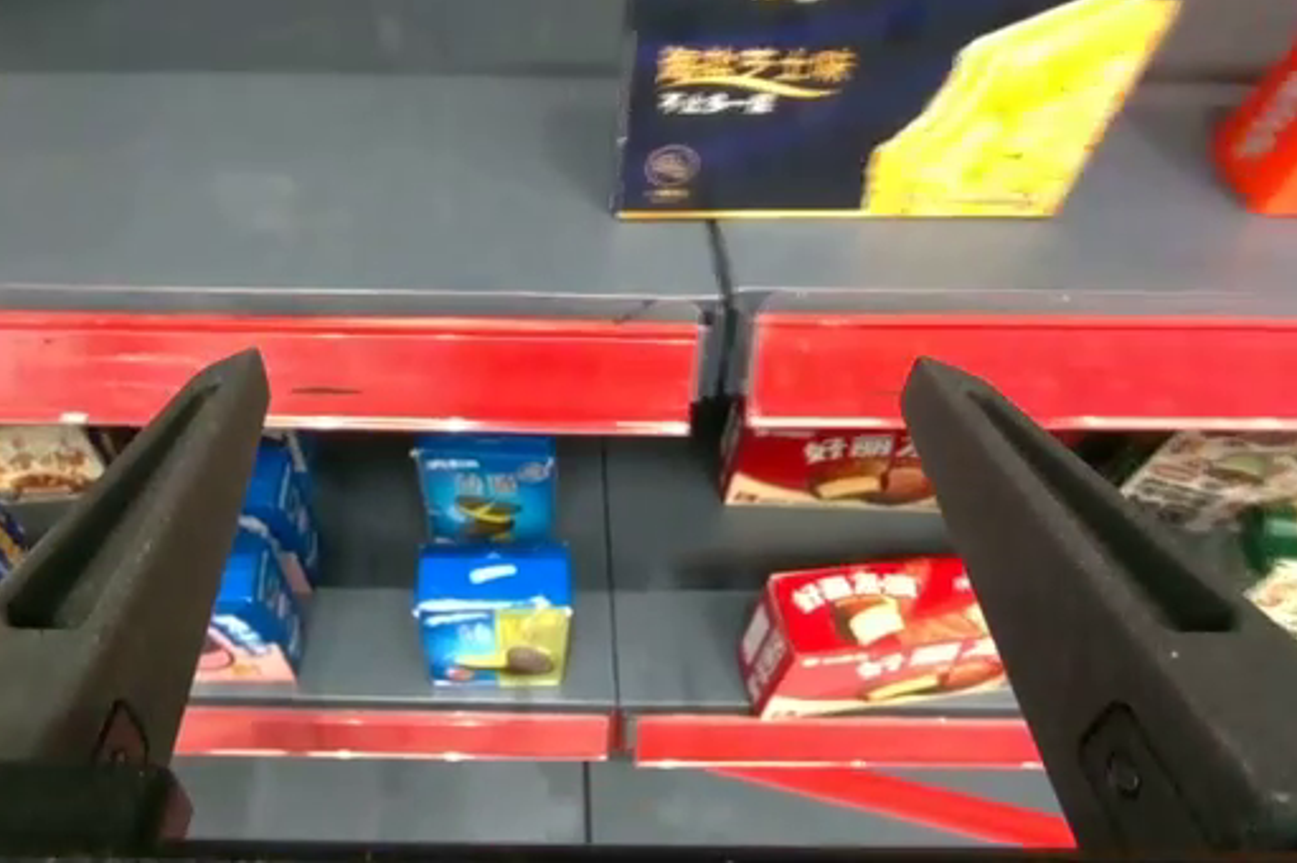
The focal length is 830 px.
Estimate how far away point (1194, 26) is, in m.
0.37
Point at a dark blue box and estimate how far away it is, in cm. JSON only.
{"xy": [892, 77], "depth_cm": 25.0}
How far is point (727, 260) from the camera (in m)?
0.28
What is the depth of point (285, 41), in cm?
38.6
